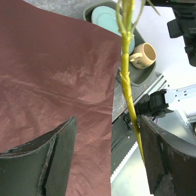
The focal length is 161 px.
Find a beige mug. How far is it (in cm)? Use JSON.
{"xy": [144, 54], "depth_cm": 64.3}
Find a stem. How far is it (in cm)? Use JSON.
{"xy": [126, 77], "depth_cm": 12.1}
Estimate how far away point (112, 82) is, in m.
0.56
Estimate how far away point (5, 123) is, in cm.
36.6
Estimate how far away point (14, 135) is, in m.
0.37
